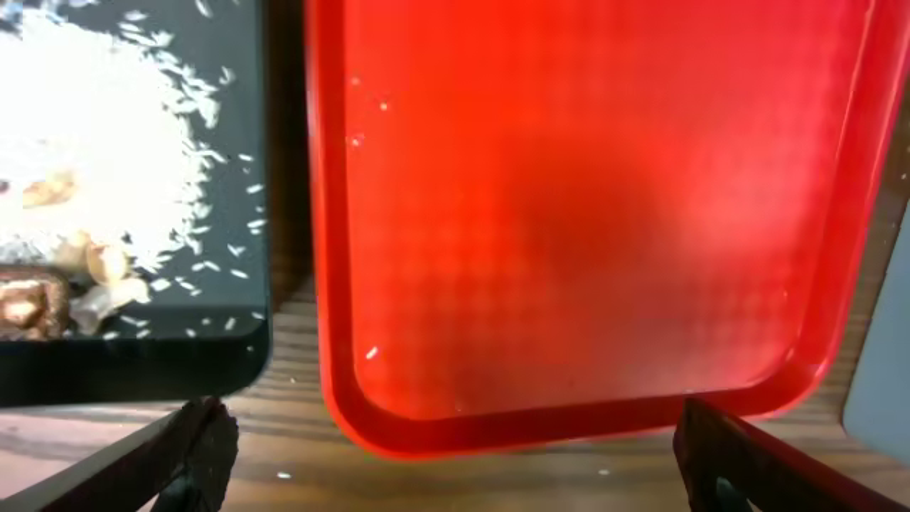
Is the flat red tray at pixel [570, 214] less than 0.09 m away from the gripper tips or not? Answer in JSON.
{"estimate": false}
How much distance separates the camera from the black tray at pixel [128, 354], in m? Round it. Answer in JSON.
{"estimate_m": 0.20}
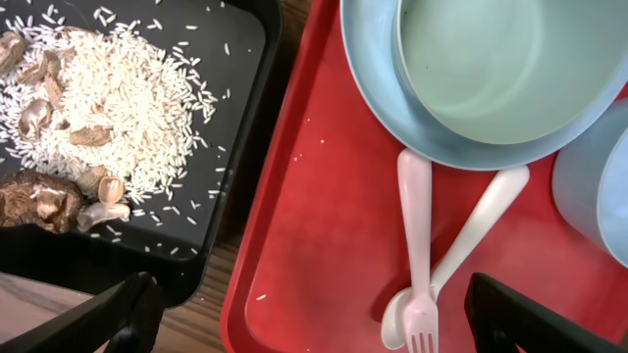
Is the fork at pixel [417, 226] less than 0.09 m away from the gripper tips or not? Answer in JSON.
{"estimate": false}
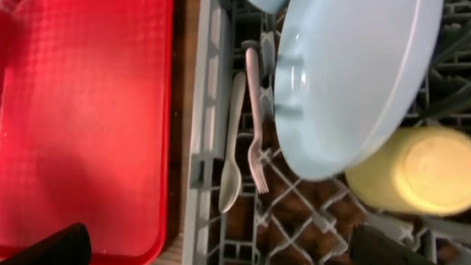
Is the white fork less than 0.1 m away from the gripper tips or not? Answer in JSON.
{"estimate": false}
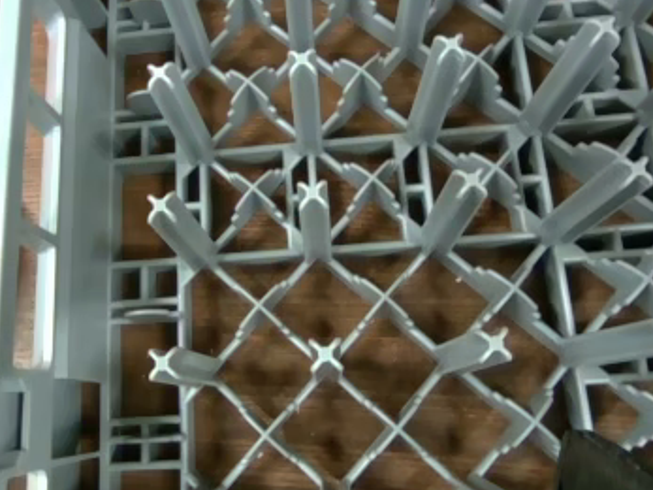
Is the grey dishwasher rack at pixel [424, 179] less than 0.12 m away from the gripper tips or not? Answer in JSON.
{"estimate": false}
